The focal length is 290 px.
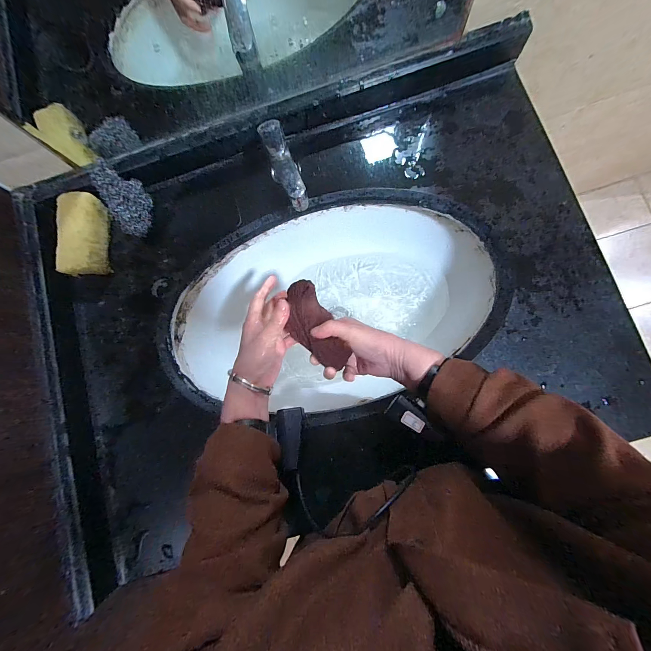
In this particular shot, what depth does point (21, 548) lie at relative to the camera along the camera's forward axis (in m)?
0.325

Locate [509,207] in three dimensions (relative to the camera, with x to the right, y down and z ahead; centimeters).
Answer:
(26.5, -17.0, 41.6)

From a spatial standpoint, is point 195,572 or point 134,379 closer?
point 195,572

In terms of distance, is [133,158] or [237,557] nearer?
[237,557]

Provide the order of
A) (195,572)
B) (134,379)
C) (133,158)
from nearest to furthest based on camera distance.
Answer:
(195,572) → (133,158) → (134,379)

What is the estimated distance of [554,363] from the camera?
386 mm

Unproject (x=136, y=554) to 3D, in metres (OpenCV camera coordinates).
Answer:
(-0.278, 0.336, 0.424)

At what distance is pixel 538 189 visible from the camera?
41.2cm

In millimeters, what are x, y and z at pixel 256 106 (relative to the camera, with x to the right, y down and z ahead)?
(-96, -308, 407)

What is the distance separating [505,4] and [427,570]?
615 mm

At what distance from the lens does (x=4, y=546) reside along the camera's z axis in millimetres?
311

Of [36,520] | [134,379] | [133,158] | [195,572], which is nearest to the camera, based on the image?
[195,572]

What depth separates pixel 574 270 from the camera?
394mm

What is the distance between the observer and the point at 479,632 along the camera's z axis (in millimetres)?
130

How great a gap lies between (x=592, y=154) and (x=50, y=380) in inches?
49.95

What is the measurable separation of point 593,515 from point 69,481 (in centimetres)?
56.7

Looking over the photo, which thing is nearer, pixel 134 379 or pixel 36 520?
pixel 36 520

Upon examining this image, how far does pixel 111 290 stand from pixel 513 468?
0.579 meters

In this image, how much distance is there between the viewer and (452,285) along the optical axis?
1.681ft

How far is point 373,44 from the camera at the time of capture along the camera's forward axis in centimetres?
45.7

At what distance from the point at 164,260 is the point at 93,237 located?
0.100 m

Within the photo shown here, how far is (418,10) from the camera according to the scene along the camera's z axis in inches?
18.19

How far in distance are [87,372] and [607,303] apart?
0.751 meters
